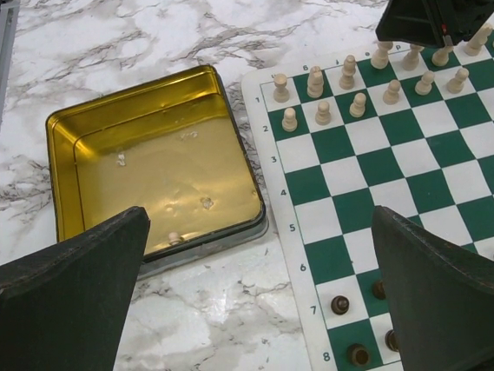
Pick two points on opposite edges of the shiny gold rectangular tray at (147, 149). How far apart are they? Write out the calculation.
True size ≈ 17.8 cm
Edge pixels: (55, 207), (243, 148)
Size in the image = √((243 - 55)² + (207 - 148)²) = 197 px
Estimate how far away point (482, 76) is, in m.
0.409
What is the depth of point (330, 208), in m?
0.357
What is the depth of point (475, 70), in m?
0.412
